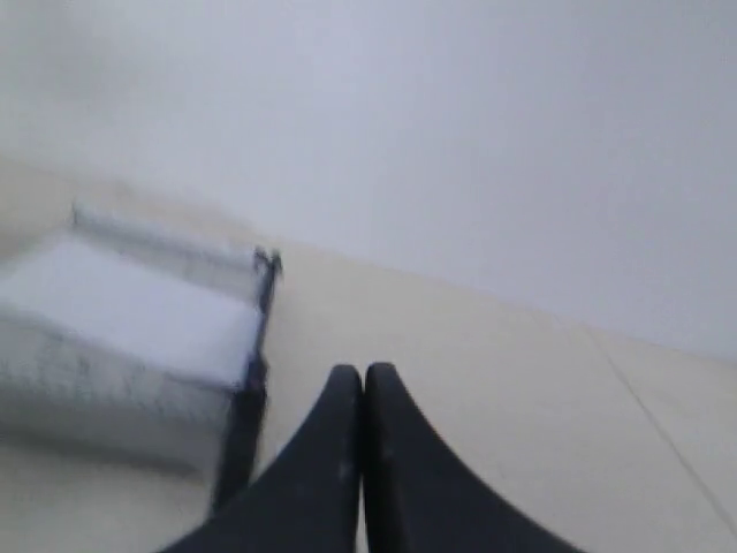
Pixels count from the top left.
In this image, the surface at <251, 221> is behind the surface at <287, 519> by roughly 24.3 inches.
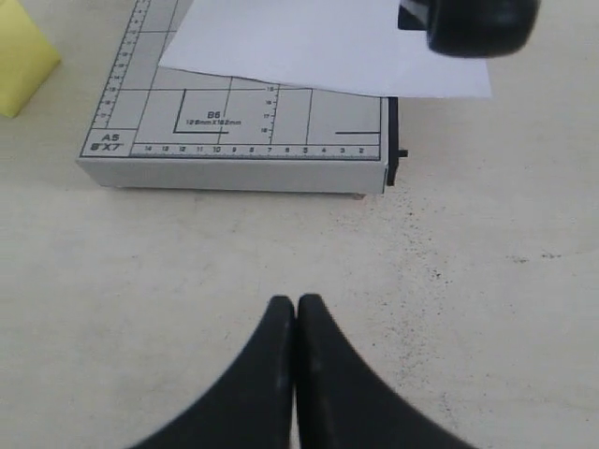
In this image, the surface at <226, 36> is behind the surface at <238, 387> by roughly 9.0 inches.
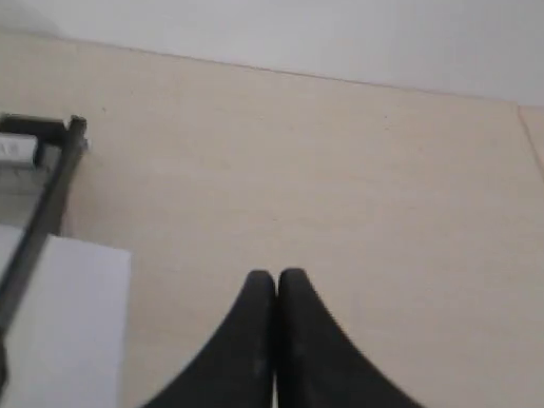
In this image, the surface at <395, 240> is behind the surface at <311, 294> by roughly 11.6 inches.
